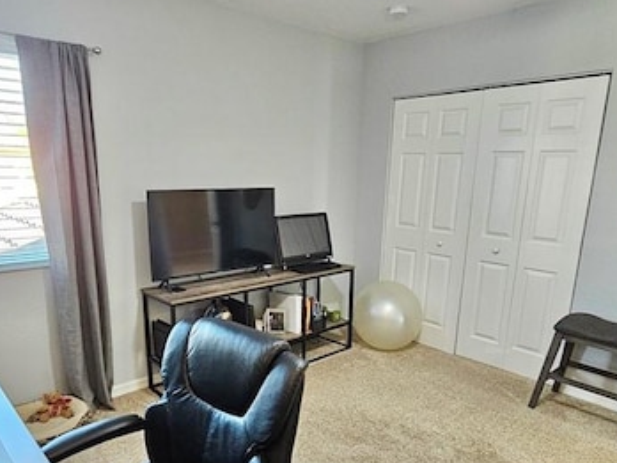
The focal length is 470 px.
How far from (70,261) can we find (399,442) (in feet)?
6.86

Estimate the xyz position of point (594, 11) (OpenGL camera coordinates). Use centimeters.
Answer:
(166, 126, -307)

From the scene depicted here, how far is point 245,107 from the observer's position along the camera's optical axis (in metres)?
3.41

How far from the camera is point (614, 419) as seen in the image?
113 inches

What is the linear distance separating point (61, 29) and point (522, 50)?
2826mm

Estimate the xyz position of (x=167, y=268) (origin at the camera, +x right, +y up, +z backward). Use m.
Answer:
(-0.90, -0.25, -2.86)

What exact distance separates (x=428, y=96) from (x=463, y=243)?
1.17m

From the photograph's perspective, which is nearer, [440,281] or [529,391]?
[529,391]

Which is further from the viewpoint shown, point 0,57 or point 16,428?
point 0,57

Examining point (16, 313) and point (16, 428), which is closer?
point (16, 428)

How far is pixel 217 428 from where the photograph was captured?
1.30m

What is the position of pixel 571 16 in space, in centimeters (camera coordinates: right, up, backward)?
(157, 127, -315)

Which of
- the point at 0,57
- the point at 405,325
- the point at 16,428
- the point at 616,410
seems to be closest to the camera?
the point at 16,428

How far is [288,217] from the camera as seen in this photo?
373 cm

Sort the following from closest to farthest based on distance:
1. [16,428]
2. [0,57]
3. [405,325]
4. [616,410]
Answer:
[16,428], [0,57], [616,410], [405,325]

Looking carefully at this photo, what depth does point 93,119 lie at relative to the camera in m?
2.62

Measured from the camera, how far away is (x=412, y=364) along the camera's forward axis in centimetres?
357

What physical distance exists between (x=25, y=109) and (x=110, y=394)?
168 cm

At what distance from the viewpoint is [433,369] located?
3491mm

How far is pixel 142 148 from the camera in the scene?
2.88 m

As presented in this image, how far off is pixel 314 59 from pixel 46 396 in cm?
305

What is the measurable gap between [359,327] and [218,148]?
182 centimetres

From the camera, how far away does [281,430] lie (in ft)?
3.88
